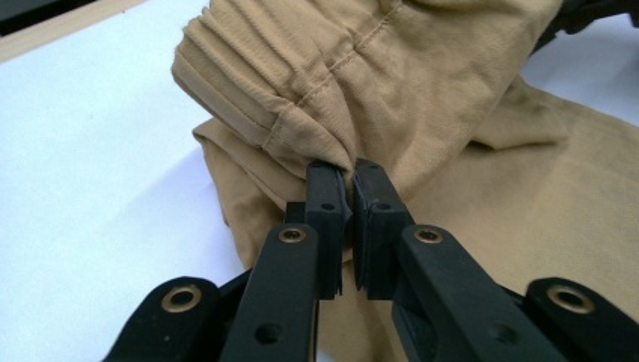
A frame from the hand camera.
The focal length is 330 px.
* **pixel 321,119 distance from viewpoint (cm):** 9.8
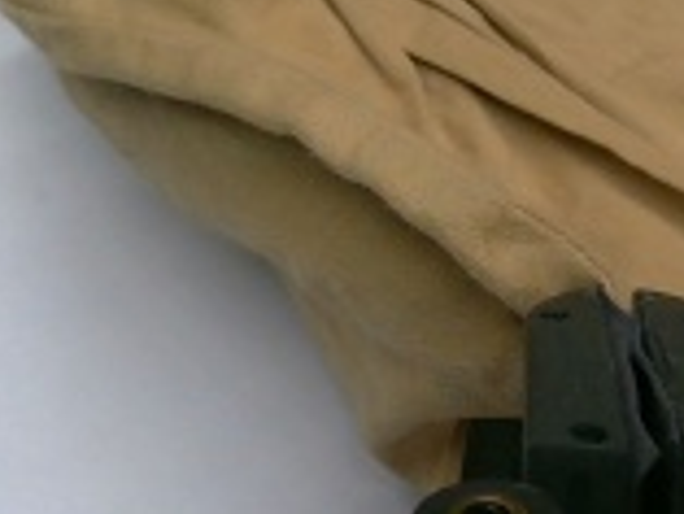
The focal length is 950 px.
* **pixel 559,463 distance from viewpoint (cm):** 7.9
